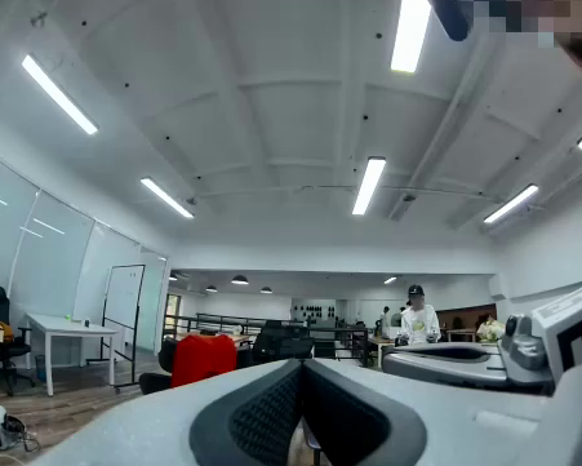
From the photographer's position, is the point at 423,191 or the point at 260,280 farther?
the point at 260,280

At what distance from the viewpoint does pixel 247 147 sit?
10.749 feet

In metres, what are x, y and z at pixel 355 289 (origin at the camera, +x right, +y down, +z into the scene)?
(1.895, 1.638, 5.335)

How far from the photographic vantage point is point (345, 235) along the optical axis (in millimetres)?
4399

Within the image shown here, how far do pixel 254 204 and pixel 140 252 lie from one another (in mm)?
2896

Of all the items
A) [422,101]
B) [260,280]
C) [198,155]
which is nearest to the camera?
[422,101]

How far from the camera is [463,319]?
13.159 ft

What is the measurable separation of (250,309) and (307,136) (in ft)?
17.429

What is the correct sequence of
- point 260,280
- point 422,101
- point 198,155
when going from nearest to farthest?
point 422,101, point 198,155, point 260,280

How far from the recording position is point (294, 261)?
4306 millimetres

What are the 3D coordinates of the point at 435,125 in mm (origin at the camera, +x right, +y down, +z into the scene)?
(2067, -1655, 2329)

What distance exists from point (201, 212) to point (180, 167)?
1.624 meters

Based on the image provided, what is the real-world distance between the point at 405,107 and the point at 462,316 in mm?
5532

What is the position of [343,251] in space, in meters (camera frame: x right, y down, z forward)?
(1.187, 0.391, 4.258)

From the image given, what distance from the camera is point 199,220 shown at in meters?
5.160

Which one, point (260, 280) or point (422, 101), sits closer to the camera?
point (422, 101)

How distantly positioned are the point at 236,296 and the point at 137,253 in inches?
135.56

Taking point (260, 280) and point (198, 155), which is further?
point (260, 280)

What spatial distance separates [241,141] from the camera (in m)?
3.162

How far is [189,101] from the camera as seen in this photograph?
2.480m

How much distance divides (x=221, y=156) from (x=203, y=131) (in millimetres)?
622

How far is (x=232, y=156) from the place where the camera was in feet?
11.632

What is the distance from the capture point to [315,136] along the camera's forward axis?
10.028 ft
